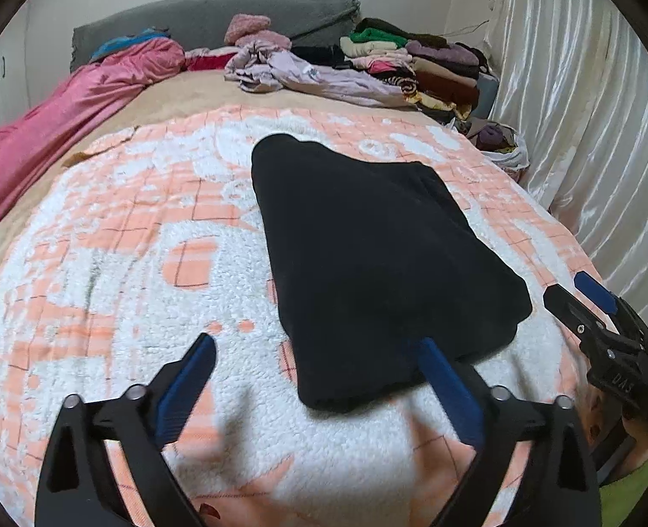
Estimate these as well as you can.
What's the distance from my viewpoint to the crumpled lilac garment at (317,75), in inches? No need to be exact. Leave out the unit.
29

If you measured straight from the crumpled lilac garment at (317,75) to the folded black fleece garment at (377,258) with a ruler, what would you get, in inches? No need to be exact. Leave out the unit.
35

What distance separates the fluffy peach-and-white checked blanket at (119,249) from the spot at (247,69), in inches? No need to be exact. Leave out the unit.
31

